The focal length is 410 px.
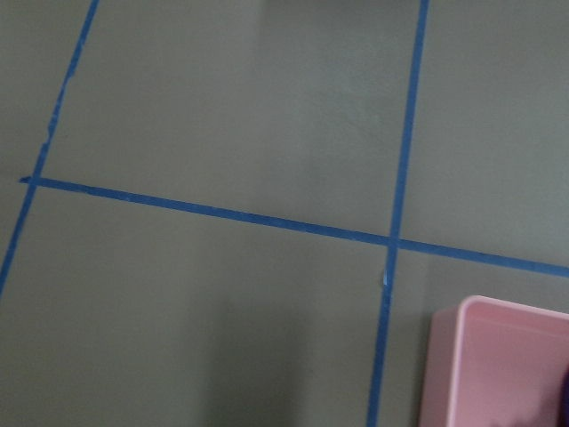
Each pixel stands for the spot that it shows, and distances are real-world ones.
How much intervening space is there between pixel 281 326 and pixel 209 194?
0.16 metres

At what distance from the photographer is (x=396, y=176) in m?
0.43

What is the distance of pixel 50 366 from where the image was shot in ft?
1.34

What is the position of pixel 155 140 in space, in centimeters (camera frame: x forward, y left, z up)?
(45.9, 14.6, 8.0)

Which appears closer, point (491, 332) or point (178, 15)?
point (491, 332)

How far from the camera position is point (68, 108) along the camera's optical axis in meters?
0.47

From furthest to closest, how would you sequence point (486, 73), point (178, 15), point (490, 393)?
point (178, 15) → point (486, 73) → point (490, 393)

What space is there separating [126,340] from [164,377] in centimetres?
5.3

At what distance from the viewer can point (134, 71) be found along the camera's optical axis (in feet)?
1.58

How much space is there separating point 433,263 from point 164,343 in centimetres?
27.8

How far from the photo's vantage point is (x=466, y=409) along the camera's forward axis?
0.38 metres

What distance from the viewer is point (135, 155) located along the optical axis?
45.6cm

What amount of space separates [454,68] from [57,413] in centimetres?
54.6

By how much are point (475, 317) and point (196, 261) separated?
0.916 ft

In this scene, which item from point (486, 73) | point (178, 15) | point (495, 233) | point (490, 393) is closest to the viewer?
point (490, 393)

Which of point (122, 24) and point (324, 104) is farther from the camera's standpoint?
point (122, 24)

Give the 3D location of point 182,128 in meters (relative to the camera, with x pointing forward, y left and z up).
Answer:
(0.460, 0.115, 0.094)

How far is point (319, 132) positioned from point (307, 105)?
3.6cm

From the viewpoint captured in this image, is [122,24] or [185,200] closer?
[185,200]

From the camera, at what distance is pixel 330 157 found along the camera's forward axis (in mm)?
442

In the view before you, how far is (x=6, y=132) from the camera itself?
47.3 cm

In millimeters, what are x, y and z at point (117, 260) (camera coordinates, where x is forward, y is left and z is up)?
(431, 176, -50)

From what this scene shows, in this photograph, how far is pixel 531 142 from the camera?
432mm
